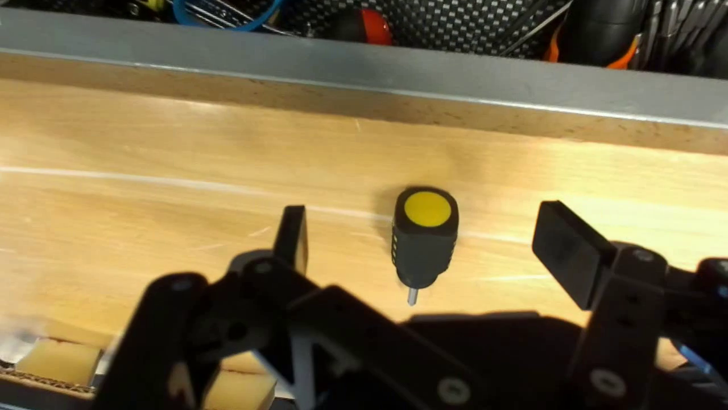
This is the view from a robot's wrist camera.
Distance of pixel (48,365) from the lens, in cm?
I'd estimate 42.7 cm.
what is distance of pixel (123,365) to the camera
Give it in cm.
Depth: 7.8 cm.
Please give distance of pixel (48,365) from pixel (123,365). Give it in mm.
It comes to 467 mm.
